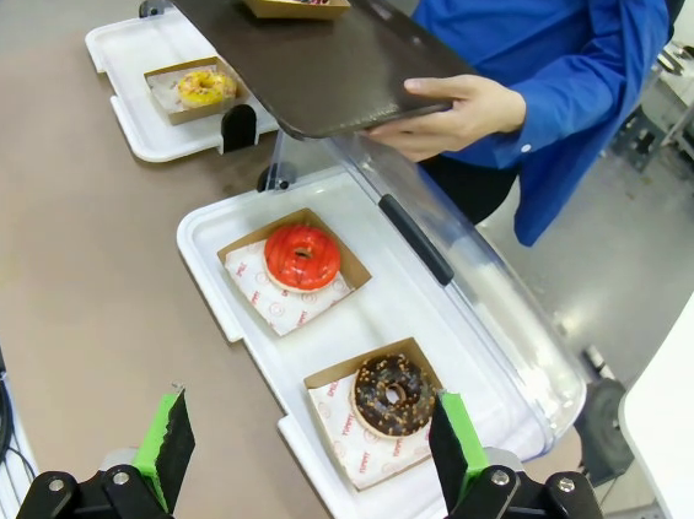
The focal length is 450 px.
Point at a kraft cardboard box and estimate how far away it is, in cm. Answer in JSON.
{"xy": [157, 80], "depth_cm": 69.2}
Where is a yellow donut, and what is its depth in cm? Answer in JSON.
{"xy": [200, 87], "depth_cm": 67.2}
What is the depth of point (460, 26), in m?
0.59
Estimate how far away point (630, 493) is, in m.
1.29
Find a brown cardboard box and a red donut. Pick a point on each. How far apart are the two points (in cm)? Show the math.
Brown cardboard box: at (184, 114), depth ≈ 64.2 cm
Red donut: at (302, 255), depth ≈ 52.8 cm
Offset across the image ≈ 29.2 cm
Depth offset = 64.2 - 52.8 = 11.4 cm
Straight-line distance = √(offset across the image² + depth offset²) = √(29.2² + 11.4²) = 31.3 cm
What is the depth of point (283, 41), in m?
0.44
